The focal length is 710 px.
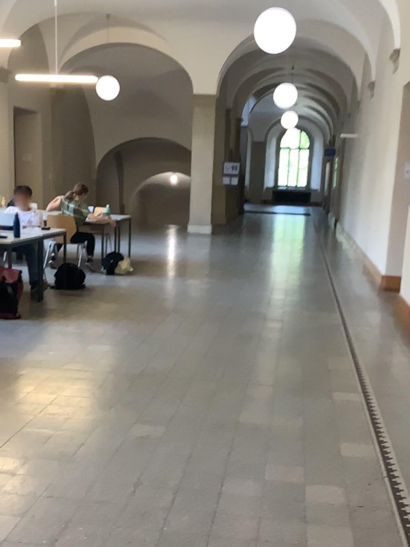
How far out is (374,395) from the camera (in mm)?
4771

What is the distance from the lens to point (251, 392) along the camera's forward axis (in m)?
4.74

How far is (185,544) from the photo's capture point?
2.80 m

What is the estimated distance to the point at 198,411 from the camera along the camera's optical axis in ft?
14.2

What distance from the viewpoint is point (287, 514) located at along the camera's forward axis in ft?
10.2

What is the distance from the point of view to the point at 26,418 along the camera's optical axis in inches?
162

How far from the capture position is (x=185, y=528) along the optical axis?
294 cm

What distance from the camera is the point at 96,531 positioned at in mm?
2882

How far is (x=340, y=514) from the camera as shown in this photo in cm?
311

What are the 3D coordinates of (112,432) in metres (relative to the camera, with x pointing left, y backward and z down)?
(0.52, -3.97, 0.90)
